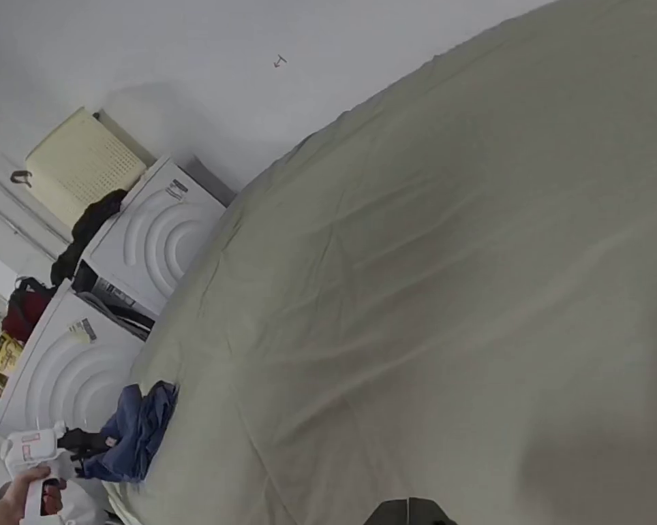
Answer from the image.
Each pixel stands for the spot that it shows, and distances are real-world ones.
Measure how far the spot at pixel x=146, y=452 and the spot at pixel x=242, y=441 are from each other. Roughly is fine. Reply in plain English.
Close to 0.30 meters.
Measure how far the spot at pixel x=398, y=173 and the spot at pixel x=426, y=80 are from each other. Roughly is fine. Reply in plain English.
Close to 0.44 meters.
Measure how far the spot at pixel x=528, y=306 and the spot at pixel x=596, y=474 are from each other. Roughly is fine. Reply in plain English.
Close to 0.11 meters.
How far from the camera would you say the spot at pixel x=106, y=95 is? Roughly is fine. Reply in plain English.
Depth: 1.54 meters.
How much distance separates the camera from the spot at pixel x=426, y=80? Roughly is fine. Reply in plain English.
The depth is 0.80 meters.
